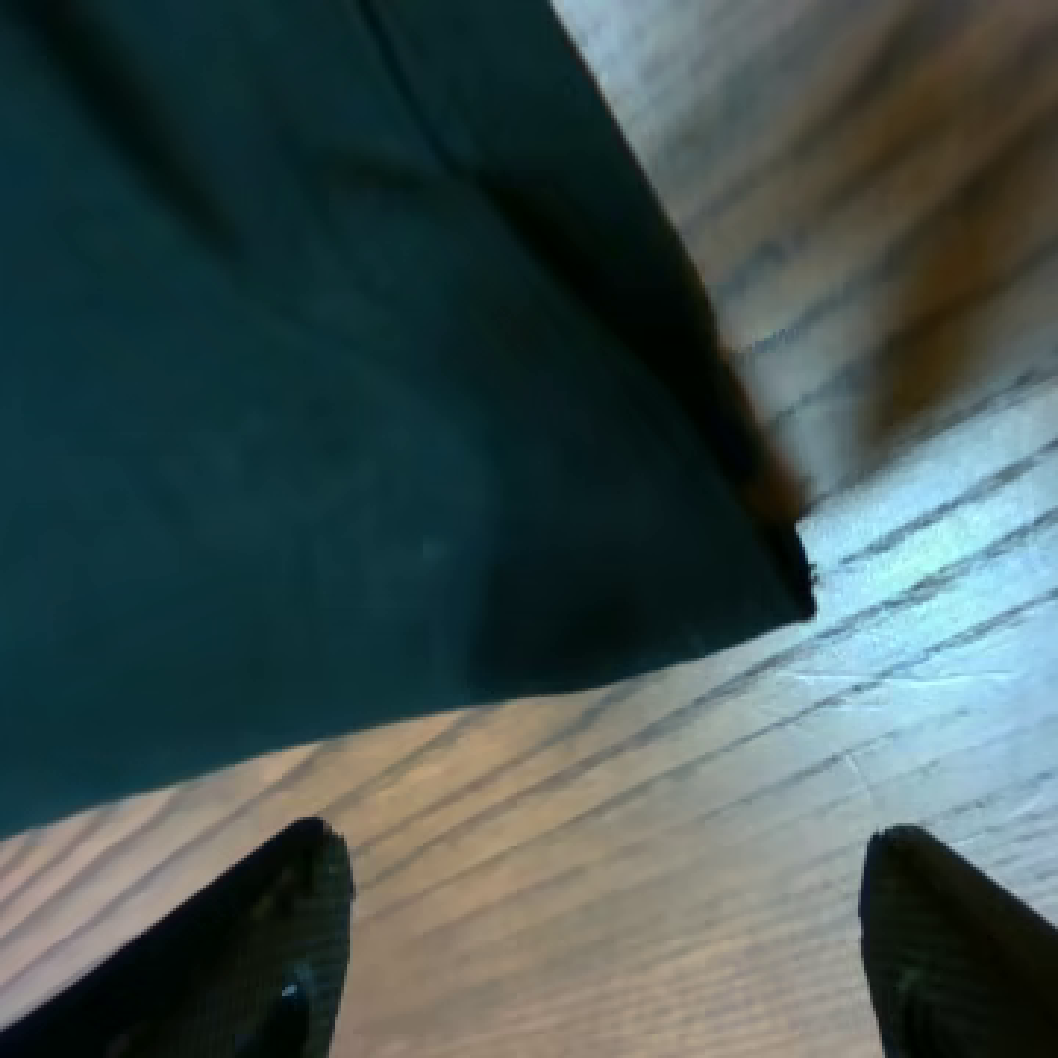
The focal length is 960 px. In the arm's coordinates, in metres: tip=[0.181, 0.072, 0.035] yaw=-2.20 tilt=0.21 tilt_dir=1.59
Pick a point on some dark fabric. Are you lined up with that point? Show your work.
Dark fabric: at (216, 454)
Spot straight below the gripper: (658, 610)
Error right in the picture ≈ -0.062 m
Error up in the picture ≈ 0.019 m
Picture right, in the arm's axes = (cos(yaw), sin(yaw)) = (cos(-2.20), sin(-2.20)) = (-0.589, -0.808)
Picture up, in the arm's axes = (-sin(yaw), cos(yaw)) = (0.808, -0.589)
Move = error right × picture right + error up × picture up = -0.062 × (-0.589, -0.808) + 0.019 × (0.808, -0.589) = (0.052, 0.039) m
New position = tip + move = (0.181, 0.072) + (0.052, 0.039) = (0.233, 0.111) m
Length of the move = √(0.052² + 0.039²) = 0.065 m
Lined up (within 0.02 m)? 0.065 ≥ 0.02, so no
